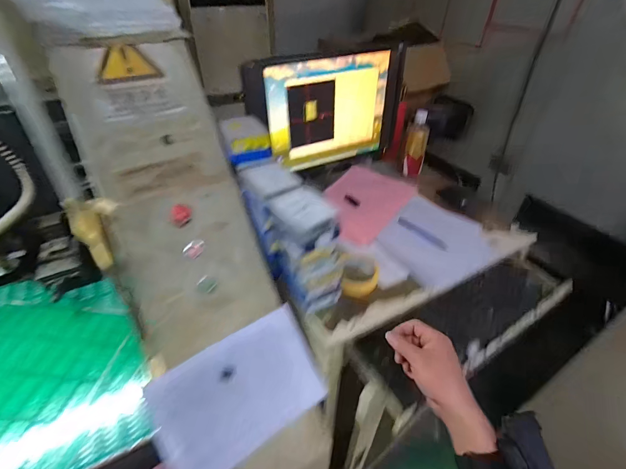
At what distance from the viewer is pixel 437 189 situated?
88.7 centimetres

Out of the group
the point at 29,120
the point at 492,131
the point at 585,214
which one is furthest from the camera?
the point at 492,131

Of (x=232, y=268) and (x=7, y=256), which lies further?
(x=7, y=256)

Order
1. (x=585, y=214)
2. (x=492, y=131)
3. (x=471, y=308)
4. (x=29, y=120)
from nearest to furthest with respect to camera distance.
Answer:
(x=29, y=120)
(x=471, y=308)
(x=585, y=214)
(x=492, y=131)

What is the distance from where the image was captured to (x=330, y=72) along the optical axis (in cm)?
73.1

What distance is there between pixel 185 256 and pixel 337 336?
0.318 metres

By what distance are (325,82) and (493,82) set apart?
3.581 ft

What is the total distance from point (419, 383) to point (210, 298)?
0.401m

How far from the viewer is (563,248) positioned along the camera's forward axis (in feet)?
4.496

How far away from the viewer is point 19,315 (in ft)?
2.839

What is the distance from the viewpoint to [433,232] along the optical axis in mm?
744

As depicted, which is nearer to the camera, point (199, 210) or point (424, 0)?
point (199, 210)

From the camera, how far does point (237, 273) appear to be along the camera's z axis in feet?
2.060

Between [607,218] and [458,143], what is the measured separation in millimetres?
716

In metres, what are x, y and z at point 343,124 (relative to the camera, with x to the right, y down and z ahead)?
(0.082, -0.294, 0.827)

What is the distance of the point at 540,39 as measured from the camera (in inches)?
47.22

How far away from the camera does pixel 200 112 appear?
63.3cm

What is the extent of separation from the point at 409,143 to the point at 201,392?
822mm

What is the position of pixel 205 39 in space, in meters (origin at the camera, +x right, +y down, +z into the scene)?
(-0.552, -1.001, 1.585)

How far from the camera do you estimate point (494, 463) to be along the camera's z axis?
0.345 meters

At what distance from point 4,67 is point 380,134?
0.794 m

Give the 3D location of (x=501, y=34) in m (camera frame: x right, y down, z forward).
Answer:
(0.807, -0.857, 1.327)

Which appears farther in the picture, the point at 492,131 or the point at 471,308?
the point at 492,131
